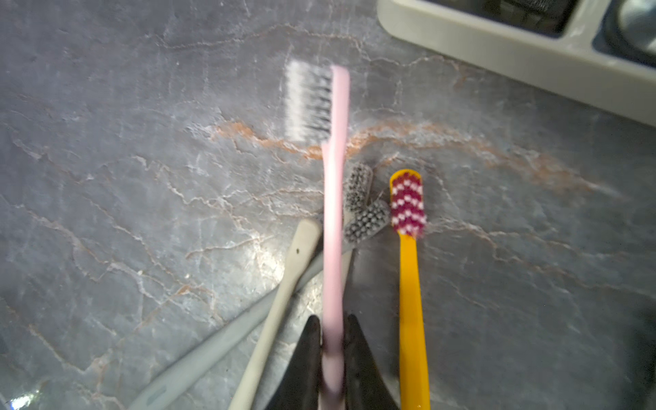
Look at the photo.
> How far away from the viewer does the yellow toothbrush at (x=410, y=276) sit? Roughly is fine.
9 centimeters
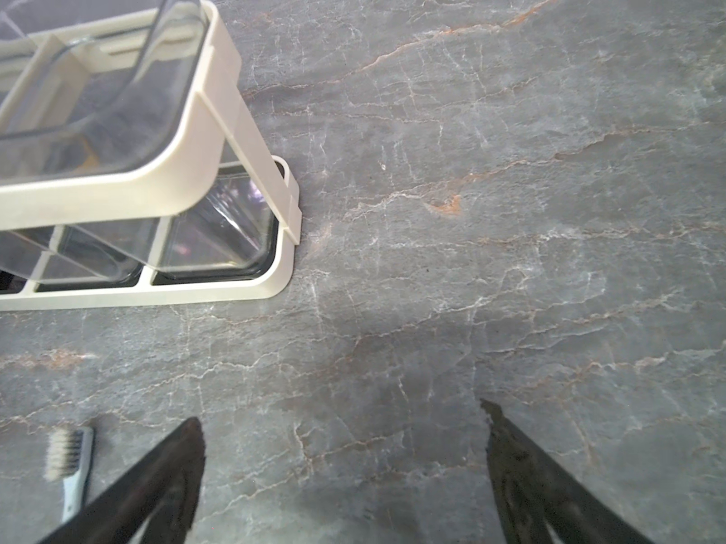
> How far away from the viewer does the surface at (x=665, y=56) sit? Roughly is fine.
20 centimeters
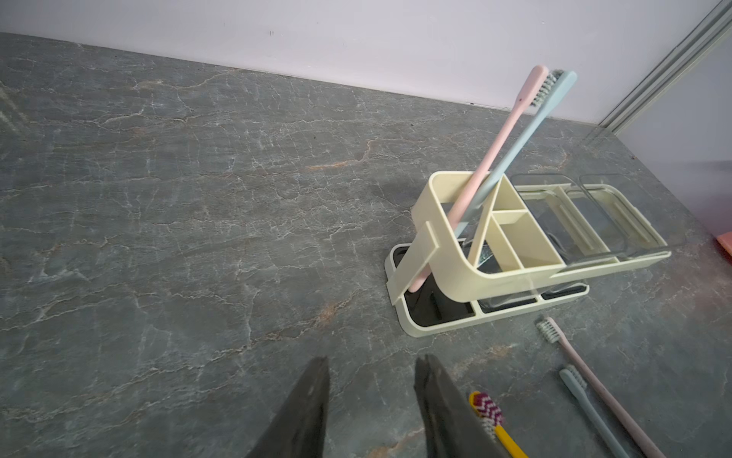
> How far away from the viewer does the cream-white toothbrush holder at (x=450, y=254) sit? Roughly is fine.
16 centimeters
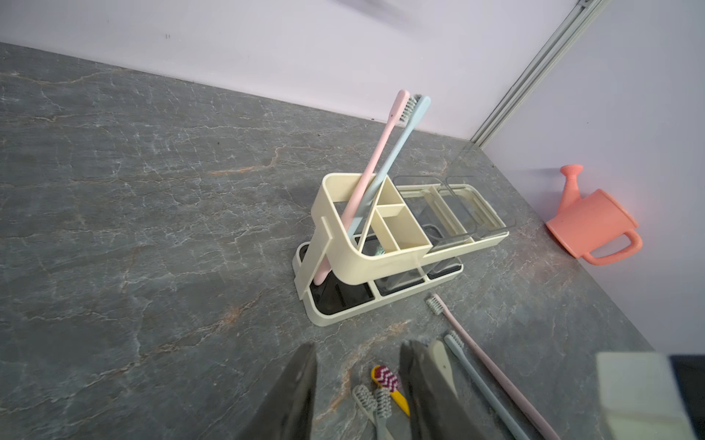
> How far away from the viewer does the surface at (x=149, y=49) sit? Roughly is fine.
37 centimeters
